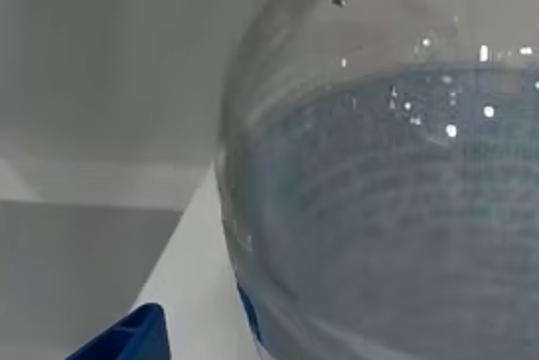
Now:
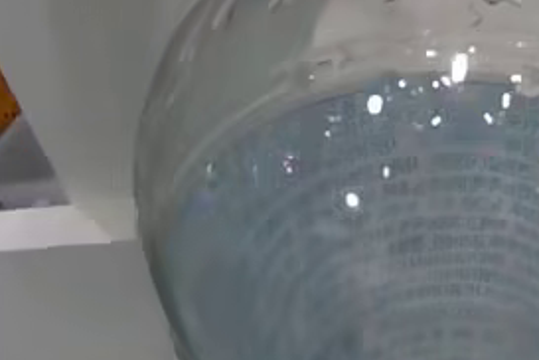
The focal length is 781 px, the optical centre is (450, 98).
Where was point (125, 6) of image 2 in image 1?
out of view
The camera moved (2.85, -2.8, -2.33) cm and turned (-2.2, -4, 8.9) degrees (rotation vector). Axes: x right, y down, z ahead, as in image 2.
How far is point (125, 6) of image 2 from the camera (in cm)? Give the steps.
Match in image 1: out of view, so can't triangulate
Depth by eye ≈ 102.4 cm
